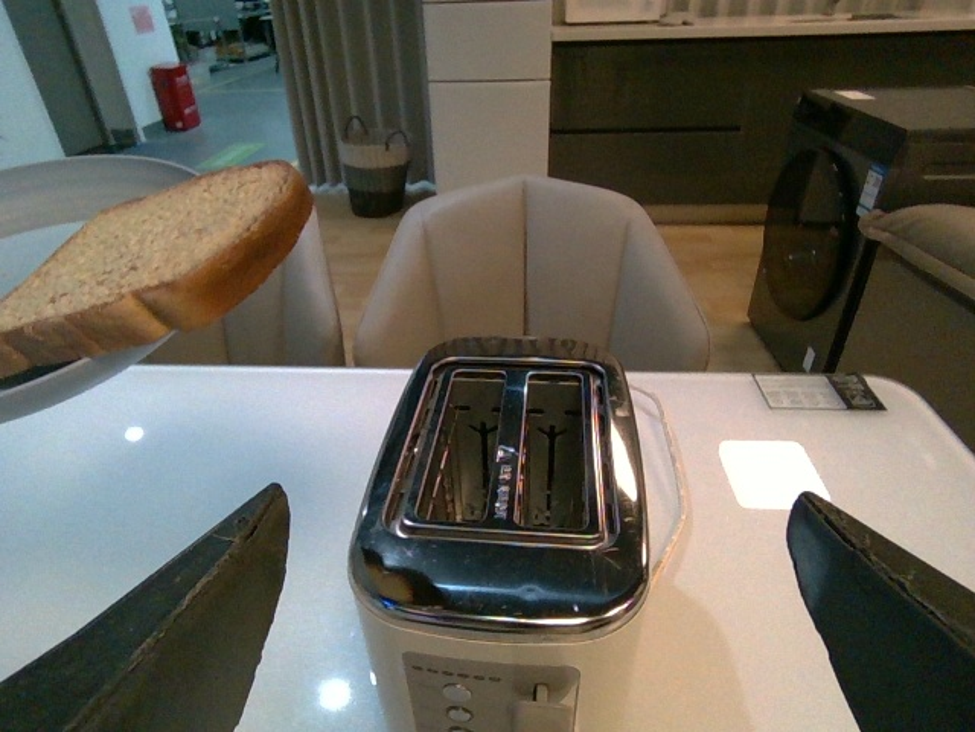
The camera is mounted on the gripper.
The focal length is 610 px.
Tell me how to nudge the arm so it's aiming right at the toaster at (498, 549). (Unit: millimetres) No need to be exact. Answer: Correction is 3 millimetres left and 151 millimetres down.
How far forward of the tool tip is the toaster at (498, 549), along the tool axis? (Unit: millimetres) No need to be exact. Answer: That'd be 135 millimetres.
